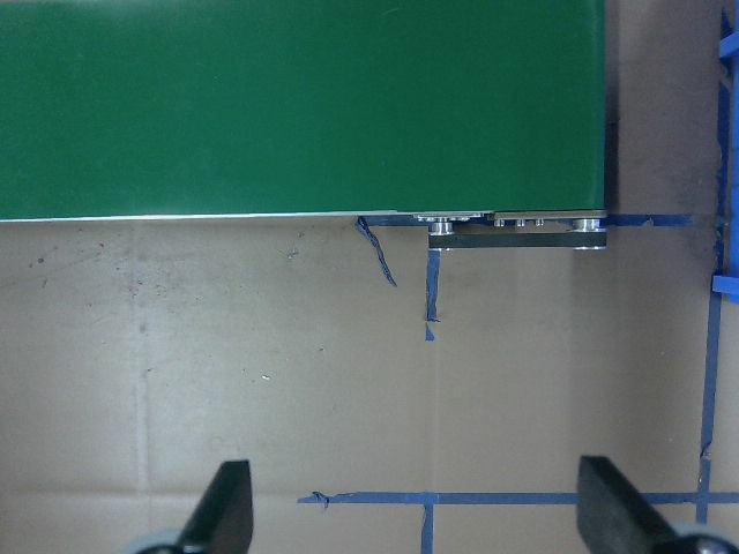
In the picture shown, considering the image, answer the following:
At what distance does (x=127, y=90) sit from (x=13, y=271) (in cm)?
20.0

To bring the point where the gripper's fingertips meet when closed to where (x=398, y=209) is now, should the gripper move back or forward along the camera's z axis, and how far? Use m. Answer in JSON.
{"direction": "forward", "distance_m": 0.215}

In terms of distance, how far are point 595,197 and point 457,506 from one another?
281mm

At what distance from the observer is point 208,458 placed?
18.26 inches

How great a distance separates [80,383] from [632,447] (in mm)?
477

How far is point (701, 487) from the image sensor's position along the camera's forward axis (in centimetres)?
46.2

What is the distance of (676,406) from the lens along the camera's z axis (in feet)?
1.50

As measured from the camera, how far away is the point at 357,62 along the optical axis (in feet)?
1.22

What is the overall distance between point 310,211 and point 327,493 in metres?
0.25

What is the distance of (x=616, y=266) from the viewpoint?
448mm

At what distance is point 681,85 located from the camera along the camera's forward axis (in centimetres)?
43.7

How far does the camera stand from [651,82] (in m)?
0.44

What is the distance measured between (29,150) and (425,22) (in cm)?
29.1

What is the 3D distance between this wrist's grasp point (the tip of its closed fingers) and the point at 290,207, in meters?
0.25

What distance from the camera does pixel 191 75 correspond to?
372 mm

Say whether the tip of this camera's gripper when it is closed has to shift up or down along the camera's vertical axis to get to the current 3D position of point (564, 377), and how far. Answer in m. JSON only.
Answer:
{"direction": "down", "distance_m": 0.028}

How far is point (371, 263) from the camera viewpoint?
0.45m

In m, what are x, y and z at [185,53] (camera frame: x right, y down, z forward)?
(-0.129, -0.155, 0.371)

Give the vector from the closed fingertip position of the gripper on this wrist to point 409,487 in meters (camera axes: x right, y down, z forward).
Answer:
(0.021, 0.124, 0.304)

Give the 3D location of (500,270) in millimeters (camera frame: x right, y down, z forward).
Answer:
(108, -5, 449)

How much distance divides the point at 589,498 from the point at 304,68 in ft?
1.07

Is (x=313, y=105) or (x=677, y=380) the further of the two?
(x=677, y=380)

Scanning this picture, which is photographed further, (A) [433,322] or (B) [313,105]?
(A) [433,322]

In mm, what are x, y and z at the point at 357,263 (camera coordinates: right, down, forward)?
(-12, -11, 450)

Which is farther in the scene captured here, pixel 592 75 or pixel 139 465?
pixel 139 465
